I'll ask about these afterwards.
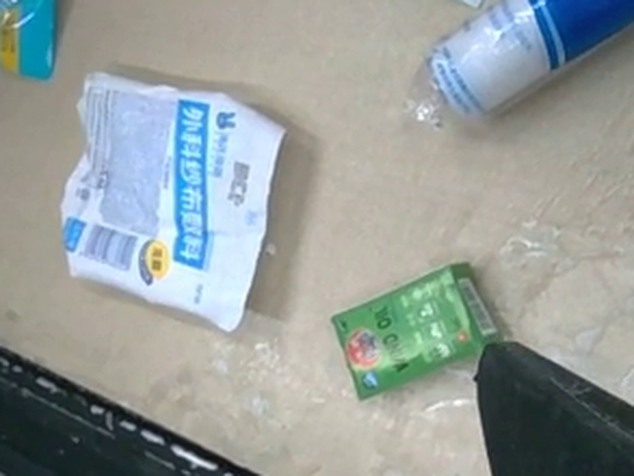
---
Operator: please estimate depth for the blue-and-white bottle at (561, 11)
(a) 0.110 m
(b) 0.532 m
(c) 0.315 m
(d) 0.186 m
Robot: c
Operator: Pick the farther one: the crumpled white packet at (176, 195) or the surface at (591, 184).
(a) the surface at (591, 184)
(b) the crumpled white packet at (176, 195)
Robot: b
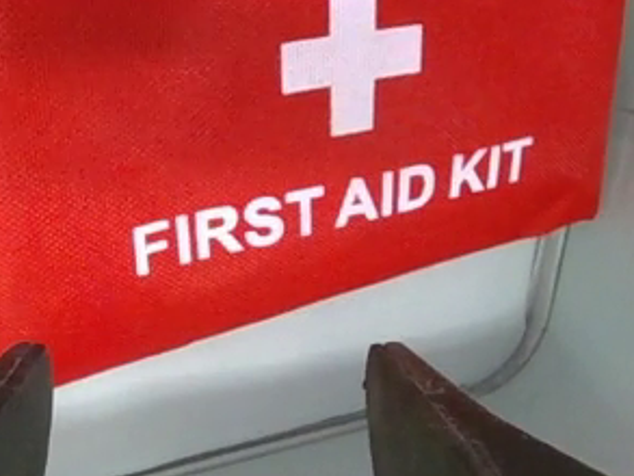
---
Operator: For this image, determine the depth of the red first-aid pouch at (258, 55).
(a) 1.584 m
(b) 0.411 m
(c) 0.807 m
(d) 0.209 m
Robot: d
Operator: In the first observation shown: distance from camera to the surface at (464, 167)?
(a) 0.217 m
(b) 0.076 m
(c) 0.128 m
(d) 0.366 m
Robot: d
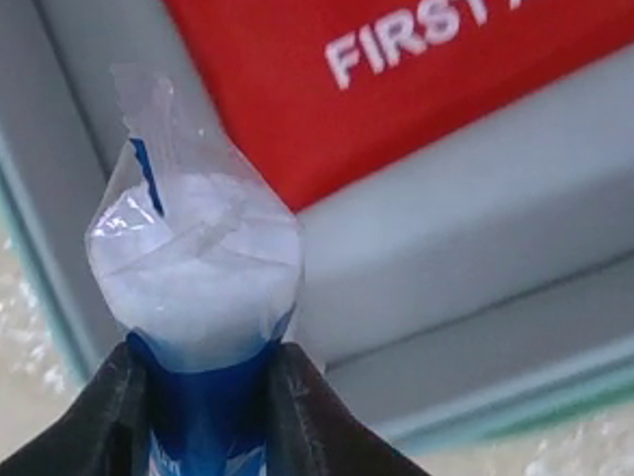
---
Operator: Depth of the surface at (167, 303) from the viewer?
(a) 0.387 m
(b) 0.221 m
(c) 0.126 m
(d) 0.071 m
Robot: c
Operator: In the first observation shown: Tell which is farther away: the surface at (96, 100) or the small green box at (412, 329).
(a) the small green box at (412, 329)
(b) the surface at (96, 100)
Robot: b
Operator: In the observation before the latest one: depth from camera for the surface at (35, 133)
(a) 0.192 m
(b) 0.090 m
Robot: a
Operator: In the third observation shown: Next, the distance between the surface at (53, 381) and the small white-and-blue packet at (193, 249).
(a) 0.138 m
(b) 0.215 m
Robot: b
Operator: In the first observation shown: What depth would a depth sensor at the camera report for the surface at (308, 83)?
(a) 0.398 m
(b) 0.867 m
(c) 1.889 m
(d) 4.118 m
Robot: a
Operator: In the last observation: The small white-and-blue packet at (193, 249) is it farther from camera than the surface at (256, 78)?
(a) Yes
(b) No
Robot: b
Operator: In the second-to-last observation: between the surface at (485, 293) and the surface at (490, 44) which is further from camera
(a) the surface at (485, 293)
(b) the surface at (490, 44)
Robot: a
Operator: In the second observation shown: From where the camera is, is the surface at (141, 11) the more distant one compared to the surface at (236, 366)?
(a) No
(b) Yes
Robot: a
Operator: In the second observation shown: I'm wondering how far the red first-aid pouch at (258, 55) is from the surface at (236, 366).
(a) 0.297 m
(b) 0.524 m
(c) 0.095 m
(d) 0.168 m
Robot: c
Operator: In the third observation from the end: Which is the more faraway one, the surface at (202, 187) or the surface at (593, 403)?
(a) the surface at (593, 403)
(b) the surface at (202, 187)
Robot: b
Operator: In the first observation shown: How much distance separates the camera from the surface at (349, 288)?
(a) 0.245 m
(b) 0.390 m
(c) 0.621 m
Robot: b
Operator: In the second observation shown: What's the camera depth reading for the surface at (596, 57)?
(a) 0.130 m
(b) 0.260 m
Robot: b
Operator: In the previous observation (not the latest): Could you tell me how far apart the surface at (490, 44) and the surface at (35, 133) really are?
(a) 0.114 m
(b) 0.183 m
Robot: a
